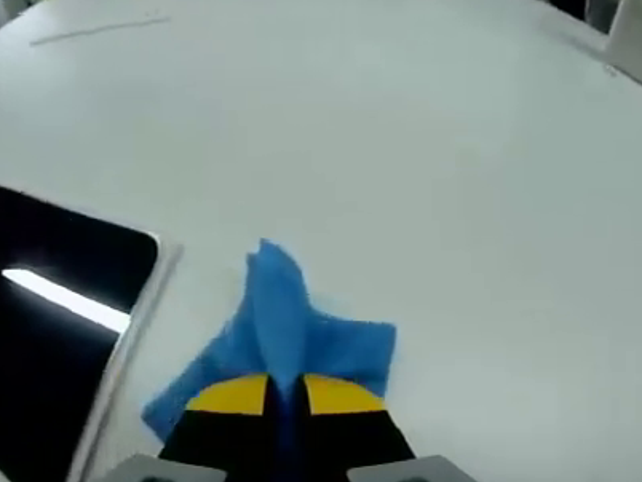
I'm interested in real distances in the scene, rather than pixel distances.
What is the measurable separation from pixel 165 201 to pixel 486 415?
0.202 meters

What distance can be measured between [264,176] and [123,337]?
11.7cm

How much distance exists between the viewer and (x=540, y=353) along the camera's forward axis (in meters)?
0.144

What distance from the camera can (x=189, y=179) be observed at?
18.7 centimetres

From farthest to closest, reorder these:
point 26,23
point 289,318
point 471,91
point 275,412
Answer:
point 26,23
point 471,91
point 289,318
point 275,412

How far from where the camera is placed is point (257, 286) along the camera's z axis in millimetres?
126

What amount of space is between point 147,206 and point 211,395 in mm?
126

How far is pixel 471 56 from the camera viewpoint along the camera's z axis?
0.304 m

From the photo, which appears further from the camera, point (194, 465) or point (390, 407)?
point (390, 407)

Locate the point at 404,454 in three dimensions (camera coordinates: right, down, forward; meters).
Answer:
(0.023, 0.053, 0.070)

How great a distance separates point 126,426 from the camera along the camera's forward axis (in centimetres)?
11.2

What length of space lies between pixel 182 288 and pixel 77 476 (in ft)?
0.355

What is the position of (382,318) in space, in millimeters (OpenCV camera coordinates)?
(29, 35, 151)

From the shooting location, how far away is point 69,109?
0.227 meters

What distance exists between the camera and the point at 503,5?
47.4 centimetres

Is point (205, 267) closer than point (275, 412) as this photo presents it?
No

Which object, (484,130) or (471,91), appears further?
(471,91)

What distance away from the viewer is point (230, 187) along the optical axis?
18.5 centimetres

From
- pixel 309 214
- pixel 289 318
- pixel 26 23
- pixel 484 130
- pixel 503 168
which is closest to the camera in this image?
pixel 289 318

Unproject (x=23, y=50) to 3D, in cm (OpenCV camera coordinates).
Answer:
(-49.4, -32.9, 33.3)

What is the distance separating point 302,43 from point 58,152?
24.2 cm

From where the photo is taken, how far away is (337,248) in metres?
0.169

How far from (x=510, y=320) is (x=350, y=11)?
1.226 ft
